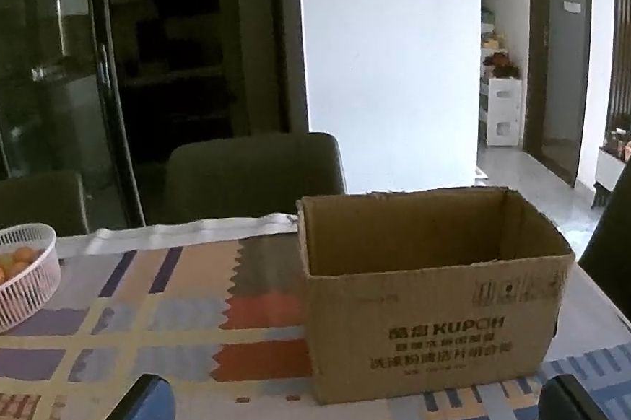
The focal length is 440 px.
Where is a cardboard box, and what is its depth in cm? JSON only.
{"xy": [434, 296], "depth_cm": 35.0}
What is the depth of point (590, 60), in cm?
233.5
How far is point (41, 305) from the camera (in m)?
0.554
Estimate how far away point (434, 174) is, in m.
1.601
